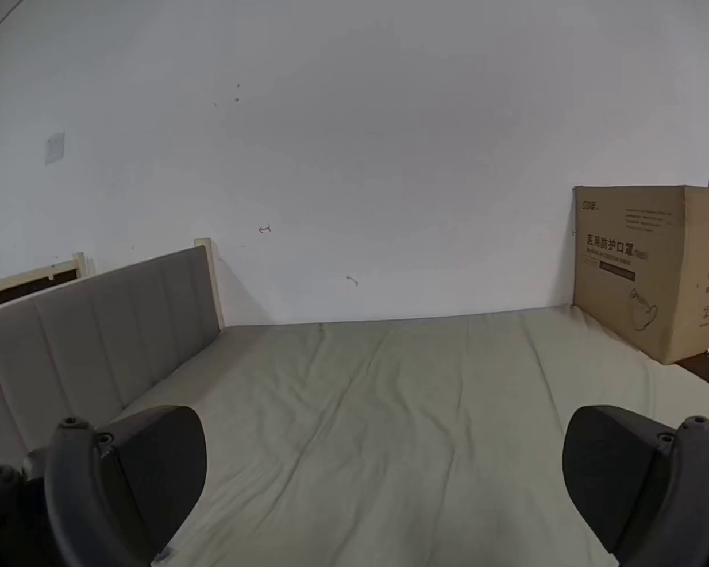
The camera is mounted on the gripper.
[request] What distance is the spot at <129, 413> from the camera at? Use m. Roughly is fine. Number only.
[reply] 0.70
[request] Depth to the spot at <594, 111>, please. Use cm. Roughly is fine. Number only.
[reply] 98
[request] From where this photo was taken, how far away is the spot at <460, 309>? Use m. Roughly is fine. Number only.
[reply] 1.25
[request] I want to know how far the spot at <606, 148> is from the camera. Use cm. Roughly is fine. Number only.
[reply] 101
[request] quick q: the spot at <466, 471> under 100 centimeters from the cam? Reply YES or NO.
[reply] YES
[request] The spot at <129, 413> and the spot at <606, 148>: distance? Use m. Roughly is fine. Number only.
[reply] 1.90
